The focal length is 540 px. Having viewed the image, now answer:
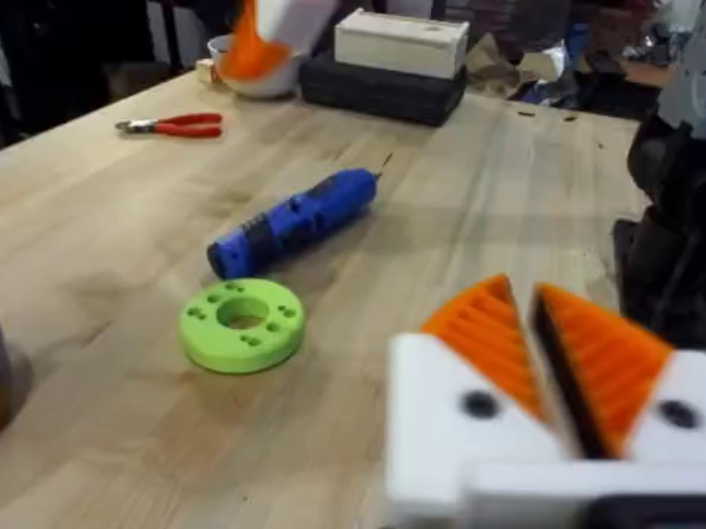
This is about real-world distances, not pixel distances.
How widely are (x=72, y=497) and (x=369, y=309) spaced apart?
234mm

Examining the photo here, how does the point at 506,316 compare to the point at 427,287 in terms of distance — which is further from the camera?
the point at 427,287

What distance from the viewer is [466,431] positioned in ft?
0.338

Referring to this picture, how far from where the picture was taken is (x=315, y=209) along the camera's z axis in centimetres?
50.0

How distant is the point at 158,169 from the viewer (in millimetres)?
639

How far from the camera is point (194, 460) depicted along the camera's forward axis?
0.322 m

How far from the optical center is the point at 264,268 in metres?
0.483

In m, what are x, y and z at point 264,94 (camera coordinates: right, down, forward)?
(-0.136, -0.263, 0.844)

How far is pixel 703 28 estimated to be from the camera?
1.203 ft

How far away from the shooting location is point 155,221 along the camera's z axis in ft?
1.780

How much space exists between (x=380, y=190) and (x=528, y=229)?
6.83 inches

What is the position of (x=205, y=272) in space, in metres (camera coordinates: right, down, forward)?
(-0.128, 0.007, 0.476)

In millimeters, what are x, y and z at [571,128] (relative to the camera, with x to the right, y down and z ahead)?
(341, -212, 815)

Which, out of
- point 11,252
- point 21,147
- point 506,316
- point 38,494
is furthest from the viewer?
point 21,147

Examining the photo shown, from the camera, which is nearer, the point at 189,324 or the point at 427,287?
the point at 189,324

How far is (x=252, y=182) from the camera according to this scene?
62.0 centimetres

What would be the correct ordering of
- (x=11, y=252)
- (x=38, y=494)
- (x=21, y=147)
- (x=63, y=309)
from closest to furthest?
(x=38, y=494), (x=63, y=309), (x=11, y=252), (x=21, y=147)

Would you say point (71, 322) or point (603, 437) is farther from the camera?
point (71, 322)

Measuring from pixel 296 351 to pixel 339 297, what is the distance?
0.072 m

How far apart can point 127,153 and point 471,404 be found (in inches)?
25.72

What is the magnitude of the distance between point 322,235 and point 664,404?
0.428m

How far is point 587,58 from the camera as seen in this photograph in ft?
5.181

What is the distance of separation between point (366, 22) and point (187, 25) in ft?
7.202
